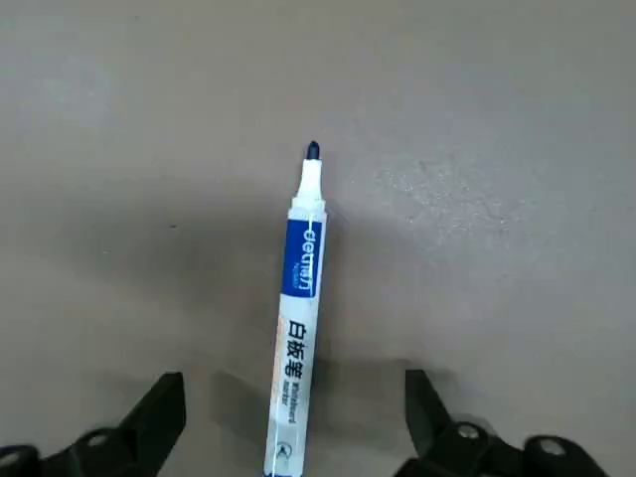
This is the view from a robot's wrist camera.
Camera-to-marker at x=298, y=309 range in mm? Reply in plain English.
About 143 mm.

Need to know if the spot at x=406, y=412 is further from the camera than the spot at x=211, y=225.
no

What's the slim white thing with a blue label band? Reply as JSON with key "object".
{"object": "whiteboard marker"}

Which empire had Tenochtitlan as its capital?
Tenochtitlan was the capital of the Aztec Empire.

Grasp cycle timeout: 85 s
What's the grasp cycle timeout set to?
85 s

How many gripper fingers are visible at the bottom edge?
Two fingers

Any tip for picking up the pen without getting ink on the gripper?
Grip the barrel, avoid the exposed tip

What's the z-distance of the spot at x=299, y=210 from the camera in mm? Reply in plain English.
It's about 141 mm away.

